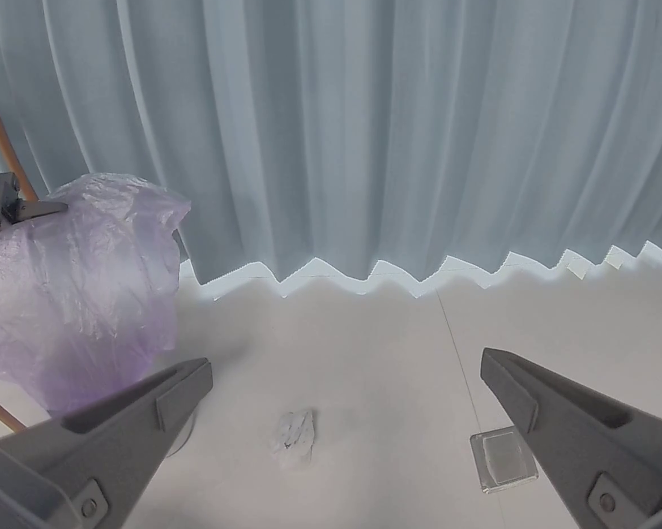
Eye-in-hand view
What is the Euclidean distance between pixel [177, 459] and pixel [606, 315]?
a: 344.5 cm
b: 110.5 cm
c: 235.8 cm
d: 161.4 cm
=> b
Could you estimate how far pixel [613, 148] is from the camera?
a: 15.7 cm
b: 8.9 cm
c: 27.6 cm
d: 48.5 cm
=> d
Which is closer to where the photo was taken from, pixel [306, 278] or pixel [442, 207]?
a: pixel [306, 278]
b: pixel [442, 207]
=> b
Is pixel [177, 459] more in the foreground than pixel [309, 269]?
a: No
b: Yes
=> b
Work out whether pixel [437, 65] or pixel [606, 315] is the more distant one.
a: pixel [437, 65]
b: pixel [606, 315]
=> b
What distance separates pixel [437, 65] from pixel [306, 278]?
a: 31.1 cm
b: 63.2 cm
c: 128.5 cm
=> b
